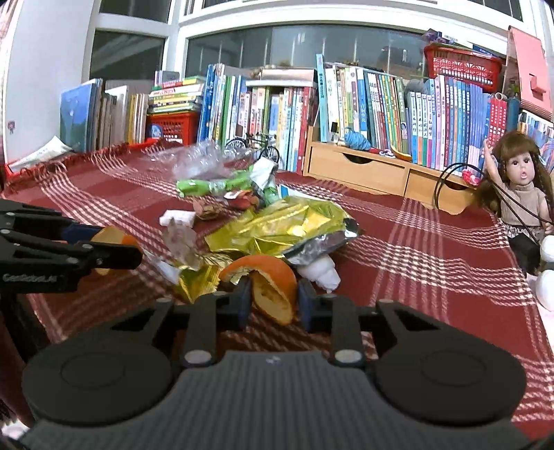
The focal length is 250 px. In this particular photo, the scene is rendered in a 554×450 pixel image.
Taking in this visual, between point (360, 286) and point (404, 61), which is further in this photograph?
point (404, 61)

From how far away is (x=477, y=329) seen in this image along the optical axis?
167mm

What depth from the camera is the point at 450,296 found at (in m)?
0.215

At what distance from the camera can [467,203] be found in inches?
18.19

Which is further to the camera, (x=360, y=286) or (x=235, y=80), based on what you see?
(x=235, y=80)

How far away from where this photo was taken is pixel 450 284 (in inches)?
9.19

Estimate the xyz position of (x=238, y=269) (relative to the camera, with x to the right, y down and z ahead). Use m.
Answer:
(-0.020, 0.027, 0.142)

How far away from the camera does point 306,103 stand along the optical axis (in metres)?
0.591

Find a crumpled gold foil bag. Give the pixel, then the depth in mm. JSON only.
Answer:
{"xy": [277, 225], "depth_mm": 264}

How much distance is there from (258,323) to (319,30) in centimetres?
96.6

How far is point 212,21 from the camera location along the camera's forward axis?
82.0 centimetres

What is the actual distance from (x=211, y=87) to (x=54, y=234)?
26.18 inches

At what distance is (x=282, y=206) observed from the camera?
286mm

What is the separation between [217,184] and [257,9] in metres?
0.803

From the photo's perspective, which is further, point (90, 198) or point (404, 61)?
point (404, 61)

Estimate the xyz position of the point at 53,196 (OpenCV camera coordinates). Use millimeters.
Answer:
(-406, -44, 346)

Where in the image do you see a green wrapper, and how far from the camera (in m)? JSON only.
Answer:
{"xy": [208, 185], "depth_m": 0.399}

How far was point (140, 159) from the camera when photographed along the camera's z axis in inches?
23.98

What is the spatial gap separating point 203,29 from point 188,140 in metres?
0.576

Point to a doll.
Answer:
(519, 194)
